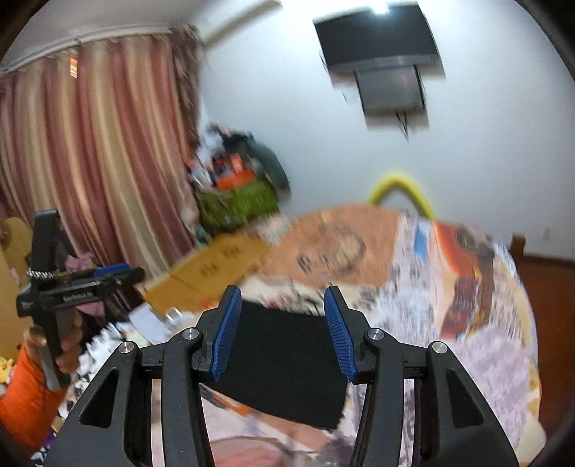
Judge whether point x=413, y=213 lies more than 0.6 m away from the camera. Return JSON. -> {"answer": true}
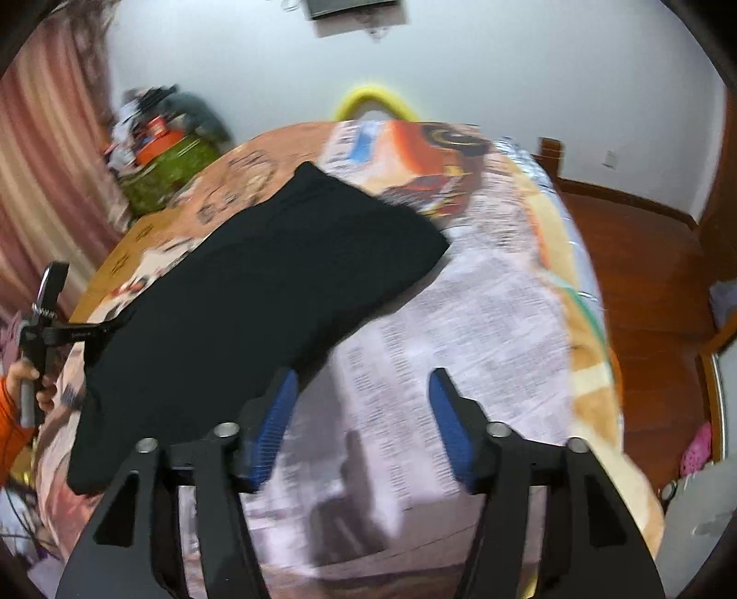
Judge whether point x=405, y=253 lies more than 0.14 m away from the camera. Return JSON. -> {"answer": true}
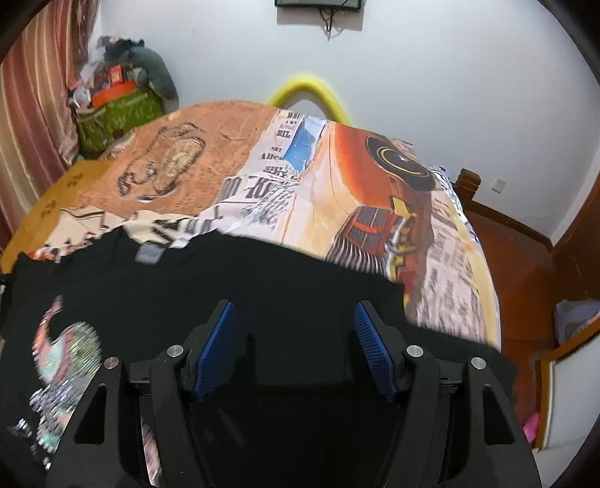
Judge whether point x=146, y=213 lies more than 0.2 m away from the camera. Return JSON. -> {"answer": true}
